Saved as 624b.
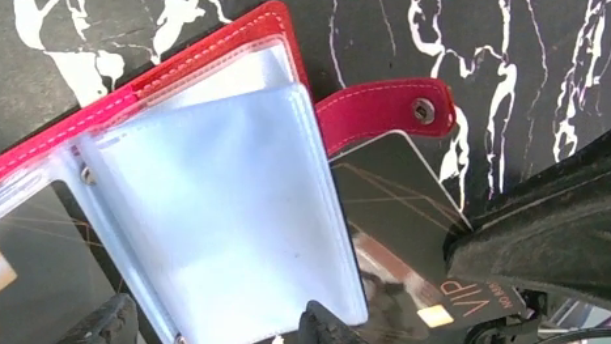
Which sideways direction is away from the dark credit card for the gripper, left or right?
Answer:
left
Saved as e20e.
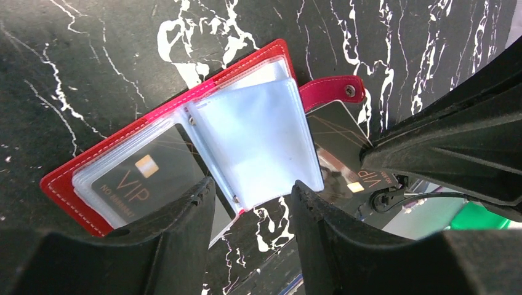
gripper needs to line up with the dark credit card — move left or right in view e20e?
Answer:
right
